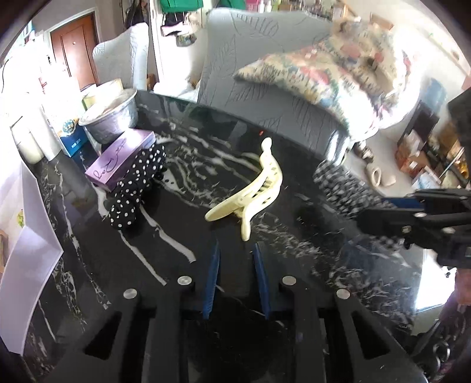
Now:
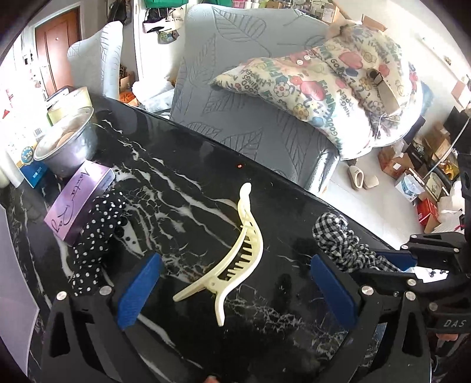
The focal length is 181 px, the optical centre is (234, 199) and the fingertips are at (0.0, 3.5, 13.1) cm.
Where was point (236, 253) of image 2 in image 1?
[260, 185]
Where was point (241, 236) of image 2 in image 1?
[264, 170]
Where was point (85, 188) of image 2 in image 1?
[130, 146]
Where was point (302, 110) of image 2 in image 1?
[311, 93]
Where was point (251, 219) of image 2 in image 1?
[272, 160]
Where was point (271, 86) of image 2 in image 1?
[285, 75]
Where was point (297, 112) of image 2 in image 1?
[307, 95]
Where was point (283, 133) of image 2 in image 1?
[298, 118]
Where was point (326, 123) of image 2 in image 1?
[332, 103]
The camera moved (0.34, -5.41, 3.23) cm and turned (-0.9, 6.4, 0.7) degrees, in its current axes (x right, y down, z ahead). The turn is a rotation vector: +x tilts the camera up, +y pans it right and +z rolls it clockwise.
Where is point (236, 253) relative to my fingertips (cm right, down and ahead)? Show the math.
Match in image 1: (260, 185)
Lens distortion: small
Without the rotation = (260, 185) rotated by (0.9, -6.4, -0.7) degrees = (239, 182)
Disparity in y = 182 − 253 = -71 px
Pixels from centre = 182 − 199 = -17 px
Depth = (focal length × move down − pixels from centre × move ahead) ÷ disparity = (181 × (-5.41) − (-17) × 3.23) ÷ (-71) = (-979.21 − (-54.91)) ÷ (-71) = -924.3 ÷ (-71) = 13.0 cm
Right of the camera = (x − centre x) × depth ÷ focal length = (236 − 234) × 13.0 ÷ 181 = 0.1 cm
Down from the camera = (y − centre y) × depth ÷ focal length = (253 − 199) × 13.0 ÷ 181 = 3.9 cm
From the fingertips = (right, down, depth) − fingertips = (0.1, 3.9, 13.0) − (0.0, 3.5, 13.1) = (0.1, 0.4, -0.1) cm
Would closing now pinch that exact spot? yes
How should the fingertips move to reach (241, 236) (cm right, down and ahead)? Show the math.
Match in image 1: (264, 170)
Lens distortion: small
Without the rotation = (264, 170) rotated by (0.9, -6.4, -0.7) degrees = (243, 167)
Disparity in y = 167 − 236 = -69 px
Pixels from centre = 167 − 199 = -32 px
Depth = (focal length × move down − pixels from centre × move ahead) ÷ disparity = (181 × (-5.41) − (-32) × 3.23) ÷ (-69) = (-979.21 − (-103.36)) ÷ (-69) = -875.85 ÷ (-69) = 12.7 cm
Right of the camera = (x − centre x) × depth ÷ focal length = (241 − 234) × 12.7 ÷ 181 = 0.5 cm
Down from the camera = (y − centre y) × depth ÷ focal length = (236 − 199) × 12.7 ÷ 181 = 2.6 cm
From the fingertips = (right, down, depth) − fingertips = (0.5, 2.6, 12.7) − (0.0, 3.5, 13.1) = (0.5, -0.9, -0.4) cm
Would closing now pinch that exact spot? yes
